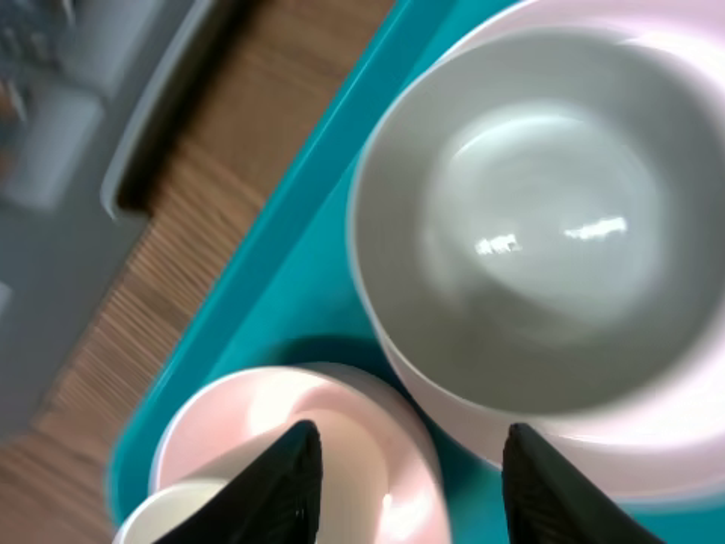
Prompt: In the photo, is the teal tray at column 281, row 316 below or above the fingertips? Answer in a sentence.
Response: The teal tray at column 281, row 316 appears above the fingertips in the photo.

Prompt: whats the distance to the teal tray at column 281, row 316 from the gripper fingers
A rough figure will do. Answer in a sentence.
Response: The straight-line distance between the gripper tips and the teal tray at column 281, row 316 is 6 in.

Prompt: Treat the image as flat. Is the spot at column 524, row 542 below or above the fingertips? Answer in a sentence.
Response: The spot at column 524, row 542 appears below the fingertips in the image.

